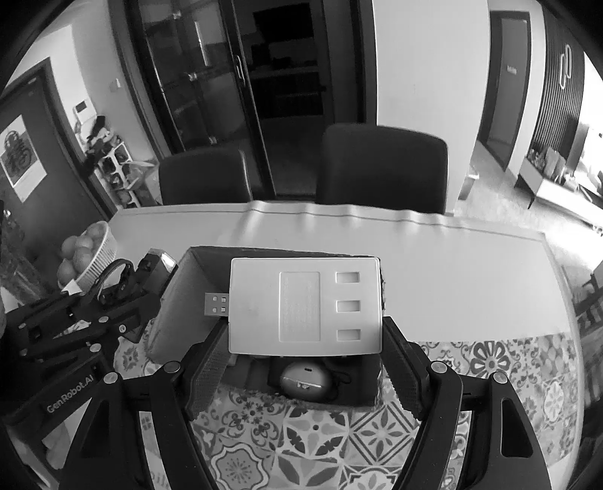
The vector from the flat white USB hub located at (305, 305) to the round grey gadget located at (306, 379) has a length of 7.6 inches.
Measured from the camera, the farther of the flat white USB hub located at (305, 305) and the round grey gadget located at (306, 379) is the round grey gadget.
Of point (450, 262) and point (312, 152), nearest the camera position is point (450, 262).
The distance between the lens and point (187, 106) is 47.5 inches.
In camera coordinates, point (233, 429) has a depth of 10.2 inches.
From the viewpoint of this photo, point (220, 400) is 11.5 inches away.
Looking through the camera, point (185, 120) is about 51.5 inches away.
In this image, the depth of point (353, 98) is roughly 44.8 inches.
